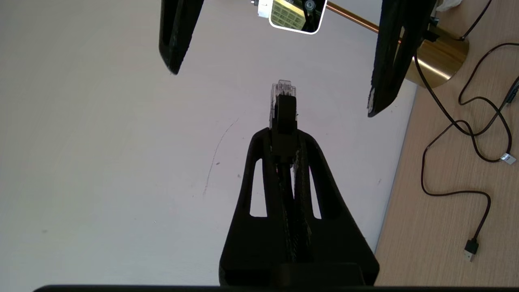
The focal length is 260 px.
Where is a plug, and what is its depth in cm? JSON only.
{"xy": [471, 246], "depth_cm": 37.5}
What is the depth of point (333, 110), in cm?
56.5
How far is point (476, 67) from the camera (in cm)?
49.1
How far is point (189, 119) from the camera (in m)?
0.495
